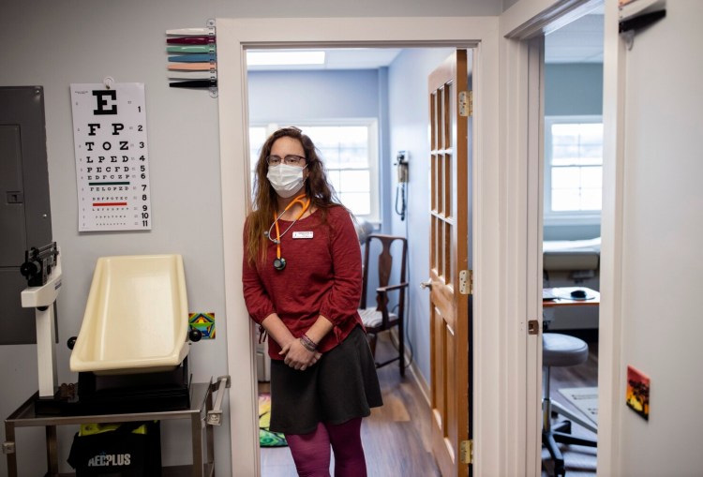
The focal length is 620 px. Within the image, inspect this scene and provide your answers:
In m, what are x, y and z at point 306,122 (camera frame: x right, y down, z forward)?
(-0.44, -1.14, 6.05)

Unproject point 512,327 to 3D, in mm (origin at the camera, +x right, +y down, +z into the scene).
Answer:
(619, 343, 2373)

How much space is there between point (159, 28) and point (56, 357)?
1272mm

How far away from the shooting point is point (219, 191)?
2.31 meters

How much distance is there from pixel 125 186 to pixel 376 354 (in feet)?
10.3

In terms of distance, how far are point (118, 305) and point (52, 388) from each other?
0.34m

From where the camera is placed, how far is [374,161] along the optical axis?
6199 millimetres

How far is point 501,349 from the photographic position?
2400 mm

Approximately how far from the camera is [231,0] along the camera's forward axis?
225 cm

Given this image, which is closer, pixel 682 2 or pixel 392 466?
pixel 682 2

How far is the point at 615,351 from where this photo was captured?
1546 mm

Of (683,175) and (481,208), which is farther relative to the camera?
(481,208)

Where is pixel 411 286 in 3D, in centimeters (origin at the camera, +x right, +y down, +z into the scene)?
(46, 36, 468)

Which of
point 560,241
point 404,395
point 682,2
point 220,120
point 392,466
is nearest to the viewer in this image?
point 682,2

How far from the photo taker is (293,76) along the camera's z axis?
591 cm

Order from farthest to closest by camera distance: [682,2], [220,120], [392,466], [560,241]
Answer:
[560,241] → [392,466] → [220,120] → [682,2]

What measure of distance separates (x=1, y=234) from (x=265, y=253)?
1.02m

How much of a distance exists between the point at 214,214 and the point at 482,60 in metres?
1.16

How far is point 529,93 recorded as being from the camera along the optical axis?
229 centimetres

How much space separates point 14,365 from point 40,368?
15.3 inches

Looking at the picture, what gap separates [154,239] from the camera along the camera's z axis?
91.2 inches

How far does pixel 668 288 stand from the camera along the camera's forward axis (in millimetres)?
1358

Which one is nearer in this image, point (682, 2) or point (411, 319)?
point (682, 2)
